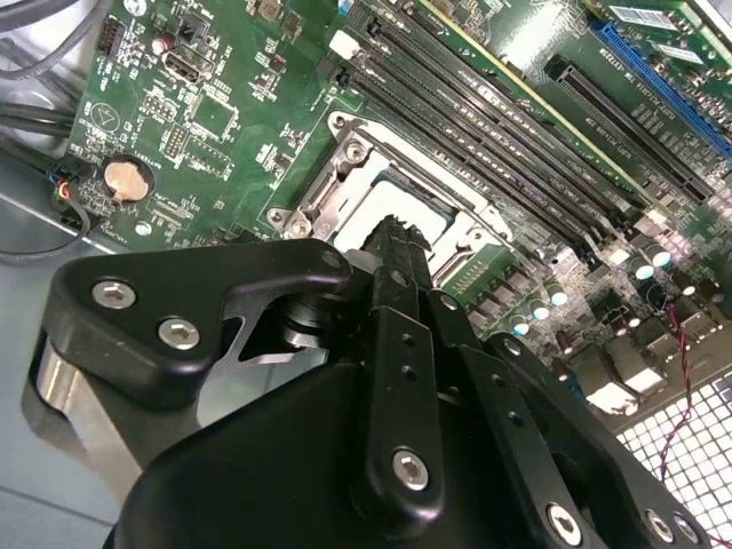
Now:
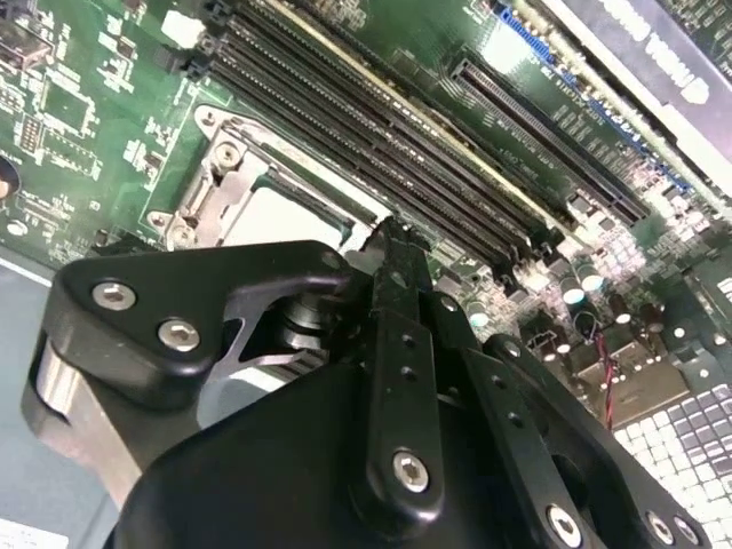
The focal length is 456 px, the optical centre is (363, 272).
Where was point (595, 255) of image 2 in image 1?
[662, 235]
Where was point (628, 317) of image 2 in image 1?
[693, 289]
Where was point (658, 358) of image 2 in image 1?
[720, 327]
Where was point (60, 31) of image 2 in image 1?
[223, 52]
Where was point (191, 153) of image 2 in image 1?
[317, 154]
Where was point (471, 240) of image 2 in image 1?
[557, 224]
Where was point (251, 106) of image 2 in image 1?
[378, 111]
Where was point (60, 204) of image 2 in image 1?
[187, 204]
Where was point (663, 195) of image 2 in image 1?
[722, 178]
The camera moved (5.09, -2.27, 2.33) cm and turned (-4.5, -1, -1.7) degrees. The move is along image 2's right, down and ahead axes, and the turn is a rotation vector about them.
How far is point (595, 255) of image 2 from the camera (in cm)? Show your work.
Same point in image 1: (662, 235)
Lens distortion: small
Corrected for the turn = (662, 235) rotated by (4.5, 1, 1.7) degrees = (678, 207)
Disparity in x = 678 - 595 = 83 px
Pixels from centre = 678 - 363 = 315 px
Depth = (focal length * move right - pixels from centre * move ahead) / disparity = (456 * 5.09 - 315 * 2.33) / 83 = (2321.04 - 733.95) / 83 = 1587.09 / 83 = 19.1 cm
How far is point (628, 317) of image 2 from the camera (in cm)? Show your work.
Same point in image 1: (693, 289)
Lens distortion: small
Corrected for the turn = (693, 289) rotated by (4.5, 1, 1.7) degrees = (705, 263)
Disparity in x = 705 - 628 = 77 px
Pixels from centre = 705 - 363 = 342 px
Depth = (focal length * move right - pixels from centre * move ahead) / disparity = (456 * 5.09 - 342 * 2.33) / 77 = (2321.04 - 796.86) / 77 = 1524.18 / 77 = 19.8 cm
